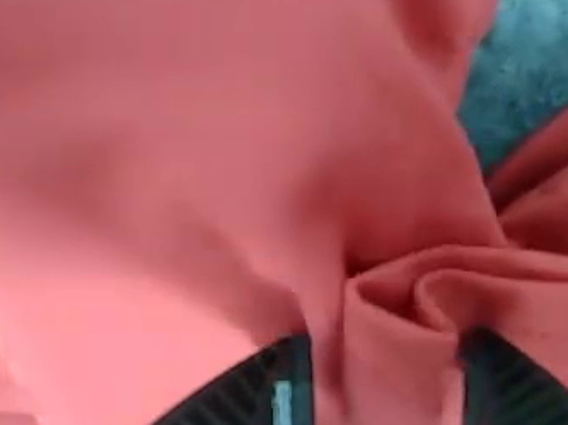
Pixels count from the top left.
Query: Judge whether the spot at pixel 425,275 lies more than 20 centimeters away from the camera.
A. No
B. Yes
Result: A
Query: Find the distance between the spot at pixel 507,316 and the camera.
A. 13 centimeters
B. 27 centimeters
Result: A
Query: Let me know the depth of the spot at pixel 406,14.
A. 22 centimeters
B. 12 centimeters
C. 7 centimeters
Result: B
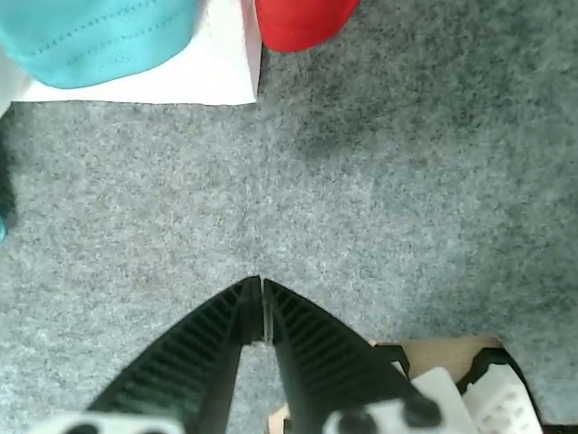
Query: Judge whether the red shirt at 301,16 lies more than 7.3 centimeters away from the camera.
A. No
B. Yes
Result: B
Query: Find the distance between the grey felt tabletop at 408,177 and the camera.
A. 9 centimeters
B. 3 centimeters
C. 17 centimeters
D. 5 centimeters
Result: C
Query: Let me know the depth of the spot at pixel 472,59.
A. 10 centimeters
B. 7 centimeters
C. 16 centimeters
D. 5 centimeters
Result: C
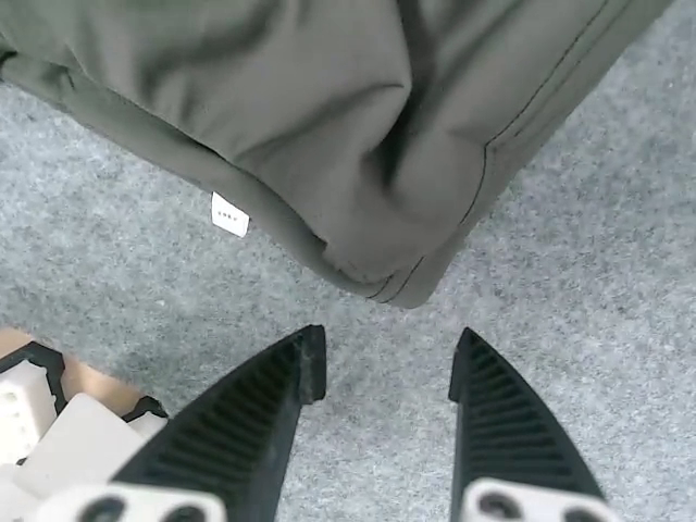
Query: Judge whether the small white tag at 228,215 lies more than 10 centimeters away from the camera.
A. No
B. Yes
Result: B
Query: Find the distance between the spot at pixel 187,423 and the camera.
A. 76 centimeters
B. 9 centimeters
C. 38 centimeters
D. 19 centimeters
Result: B
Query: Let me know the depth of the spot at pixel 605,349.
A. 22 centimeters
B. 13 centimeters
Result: A
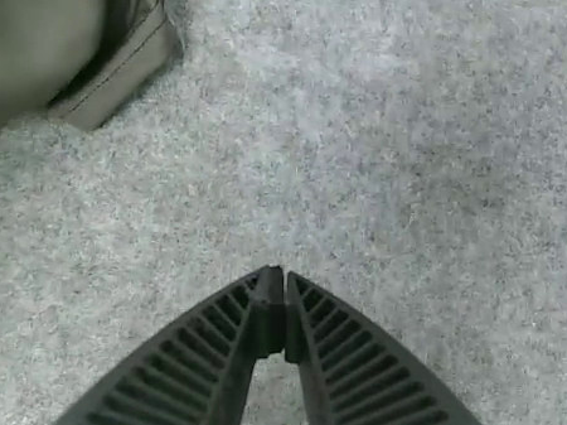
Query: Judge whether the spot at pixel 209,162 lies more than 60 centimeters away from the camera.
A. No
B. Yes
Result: A
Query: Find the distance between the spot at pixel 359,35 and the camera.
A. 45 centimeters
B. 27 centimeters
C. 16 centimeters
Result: B
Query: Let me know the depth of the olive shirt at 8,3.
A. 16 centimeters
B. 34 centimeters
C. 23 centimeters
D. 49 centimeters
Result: C
